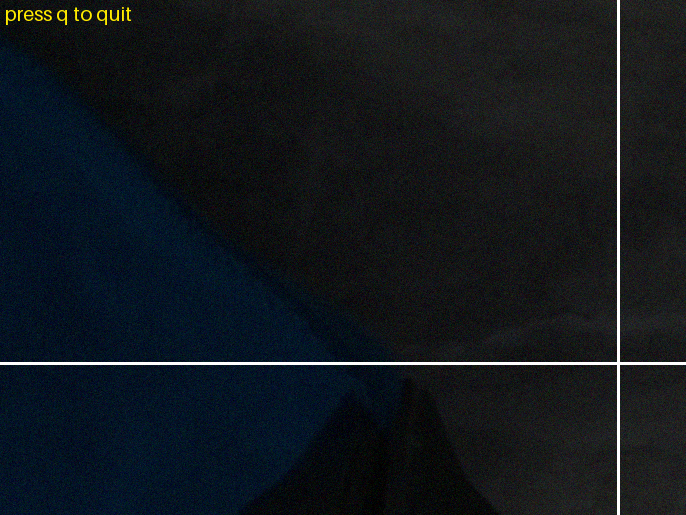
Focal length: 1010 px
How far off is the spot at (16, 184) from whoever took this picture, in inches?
8 inches

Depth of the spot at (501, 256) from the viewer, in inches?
7 inches

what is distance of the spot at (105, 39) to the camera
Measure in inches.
7 inches

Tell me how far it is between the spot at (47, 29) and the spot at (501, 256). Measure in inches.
4 inches

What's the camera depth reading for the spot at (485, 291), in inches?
8 inches

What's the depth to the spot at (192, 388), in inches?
8 inches

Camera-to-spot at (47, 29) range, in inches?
7 inches

